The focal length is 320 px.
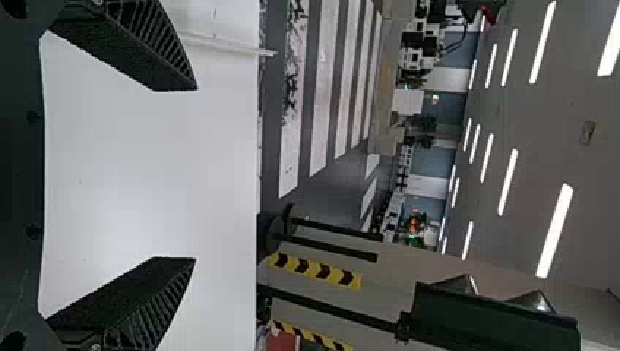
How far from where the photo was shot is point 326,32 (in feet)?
10.345

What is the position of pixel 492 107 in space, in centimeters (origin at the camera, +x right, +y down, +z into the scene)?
(479.7, -175.8, 831.1)

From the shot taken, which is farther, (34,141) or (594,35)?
(594,35)

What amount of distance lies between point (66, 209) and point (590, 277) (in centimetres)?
385.5

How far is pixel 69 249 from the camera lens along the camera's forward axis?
0.341m

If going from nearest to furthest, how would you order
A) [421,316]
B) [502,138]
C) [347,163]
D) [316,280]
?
[421,316], [316,280], [347,163], [502,138]

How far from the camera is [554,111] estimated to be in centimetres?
427.5

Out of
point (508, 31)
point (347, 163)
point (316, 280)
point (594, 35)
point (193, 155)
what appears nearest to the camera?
point (193, 155)

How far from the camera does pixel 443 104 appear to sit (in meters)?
13.458

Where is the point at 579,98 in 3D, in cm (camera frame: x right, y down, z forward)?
(311.0, -87.0, 362.3)

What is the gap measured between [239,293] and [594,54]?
15.055 feet

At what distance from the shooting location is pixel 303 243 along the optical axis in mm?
2550

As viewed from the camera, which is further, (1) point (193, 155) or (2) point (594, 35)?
(2) point (594, 35)

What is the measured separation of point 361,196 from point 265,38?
208.93 inches

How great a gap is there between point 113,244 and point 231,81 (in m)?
0.323

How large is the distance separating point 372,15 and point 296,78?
9.947ft

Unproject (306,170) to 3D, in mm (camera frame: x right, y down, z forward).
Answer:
(-39, -37, 3268)

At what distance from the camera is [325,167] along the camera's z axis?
3.905 m

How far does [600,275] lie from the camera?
8.881 feet

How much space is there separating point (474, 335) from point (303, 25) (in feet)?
8.021

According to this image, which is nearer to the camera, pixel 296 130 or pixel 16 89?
pixel 16 89

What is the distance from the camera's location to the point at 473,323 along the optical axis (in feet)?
5.076

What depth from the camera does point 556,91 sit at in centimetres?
432.2
